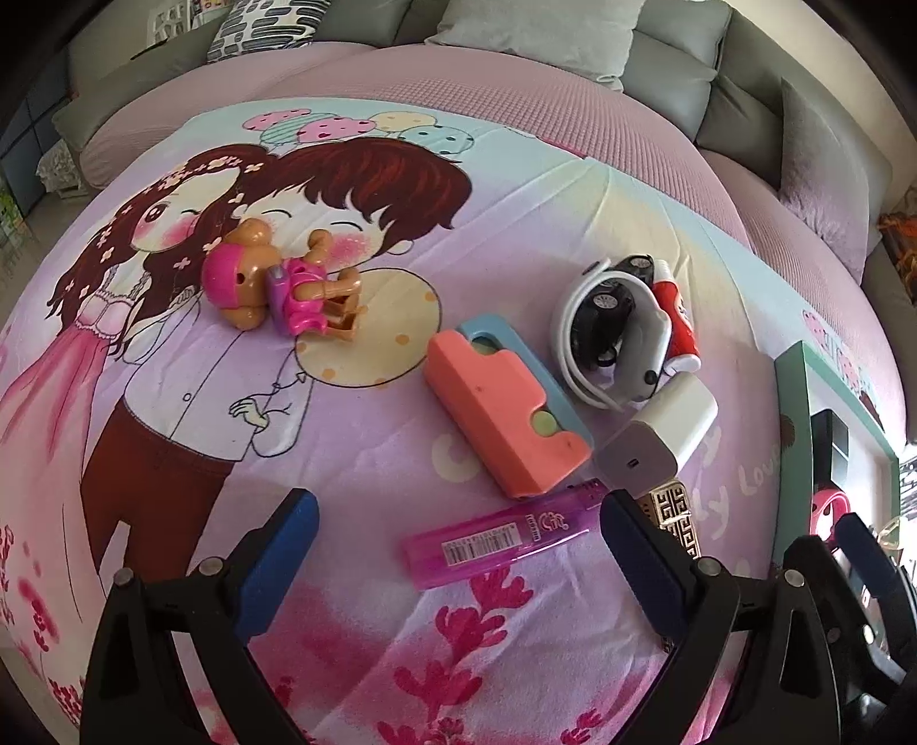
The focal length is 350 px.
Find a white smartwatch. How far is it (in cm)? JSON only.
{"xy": [647, 348], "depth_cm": 12.3}
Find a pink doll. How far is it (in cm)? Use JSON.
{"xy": [275, 287], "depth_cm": 11.7}
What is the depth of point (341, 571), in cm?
10.6
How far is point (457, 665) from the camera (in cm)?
9.7
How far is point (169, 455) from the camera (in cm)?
10.9
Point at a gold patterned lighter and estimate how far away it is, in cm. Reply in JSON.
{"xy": [677, 516], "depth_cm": 12.0}
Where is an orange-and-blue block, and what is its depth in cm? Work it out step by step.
Position in the image: (508, 416)
Edges: (454, 329), (560, 481)
Apparent size = sqrt((560 - 454)^2 + (481 - 329)^2) = 185 px
Real size: about 6.7 cm
Depth = focal length * real size / apparent size = 350 * 6.7 / 185 = 12.7 cm
